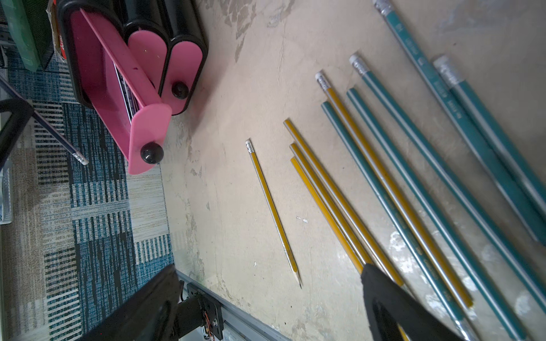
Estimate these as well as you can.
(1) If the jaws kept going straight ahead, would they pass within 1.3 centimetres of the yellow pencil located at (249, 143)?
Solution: nope
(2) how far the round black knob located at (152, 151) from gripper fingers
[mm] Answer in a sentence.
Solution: The Euclidean distance from the gripper fingertips to the round black knob located at (152, 151) is 268 millimetres.
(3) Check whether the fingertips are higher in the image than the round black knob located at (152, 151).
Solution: Nope.
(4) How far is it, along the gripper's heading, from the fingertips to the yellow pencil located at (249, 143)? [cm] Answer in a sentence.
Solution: In the pointing direction, the distance still to close between the jaws and the yellow pencil located at (249, 143) is 19.5 centimetres.
